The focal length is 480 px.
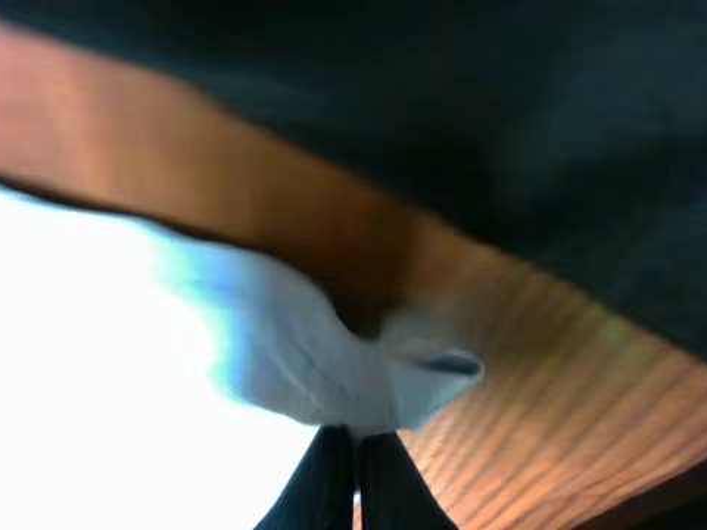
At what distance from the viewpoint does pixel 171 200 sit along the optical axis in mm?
66

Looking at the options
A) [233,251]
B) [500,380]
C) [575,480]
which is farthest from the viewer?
[575,480]

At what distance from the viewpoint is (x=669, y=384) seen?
3.77 inches

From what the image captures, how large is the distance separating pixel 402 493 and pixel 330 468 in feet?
0.040

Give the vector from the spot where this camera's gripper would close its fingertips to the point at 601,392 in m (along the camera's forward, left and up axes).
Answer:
(0.005, -0.052, 0.008)

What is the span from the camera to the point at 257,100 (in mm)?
55

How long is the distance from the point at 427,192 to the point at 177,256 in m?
0.038

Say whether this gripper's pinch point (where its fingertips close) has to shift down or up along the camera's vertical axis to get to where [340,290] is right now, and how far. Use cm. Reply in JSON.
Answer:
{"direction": "up", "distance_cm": 3.0}

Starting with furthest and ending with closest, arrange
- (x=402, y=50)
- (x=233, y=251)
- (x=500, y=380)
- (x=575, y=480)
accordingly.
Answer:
(x=575, y=480), (x=500, y=380), (x=233, y=251), (x=402, y=50)

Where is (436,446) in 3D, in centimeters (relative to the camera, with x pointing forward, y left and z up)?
(12.1, -2.1, -4.6)

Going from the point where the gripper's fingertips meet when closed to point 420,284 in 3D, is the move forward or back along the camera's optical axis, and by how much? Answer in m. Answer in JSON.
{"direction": "back", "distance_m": 0.017}

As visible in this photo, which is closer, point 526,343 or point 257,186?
point 257,186

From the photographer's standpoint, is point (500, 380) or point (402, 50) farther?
point (500, 380)

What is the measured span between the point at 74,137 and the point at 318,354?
0.050 m

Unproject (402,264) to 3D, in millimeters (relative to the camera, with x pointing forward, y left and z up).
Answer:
(74, -8, 0)

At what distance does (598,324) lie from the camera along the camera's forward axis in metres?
0.083

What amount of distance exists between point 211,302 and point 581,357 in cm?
6.8

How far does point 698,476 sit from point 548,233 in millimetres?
81

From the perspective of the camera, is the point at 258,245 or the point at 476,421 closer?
the point at 258,245

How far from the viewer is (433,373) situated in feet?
0.301

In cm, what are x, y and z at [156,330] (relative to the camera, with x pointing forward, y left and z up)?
(8.2, 3.4, -1.1)

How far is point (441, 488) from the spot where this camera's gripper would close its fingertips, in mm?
62

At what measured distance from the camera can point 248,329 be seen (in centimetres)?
8.0

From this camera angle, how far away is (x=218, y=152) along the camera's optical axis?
0.199 feet

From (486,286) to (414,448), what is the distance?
0.206ft

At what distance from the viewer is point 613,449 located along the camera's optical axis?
0.389 ft

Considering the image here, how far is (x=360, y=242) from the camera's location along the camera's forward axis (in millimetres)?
71
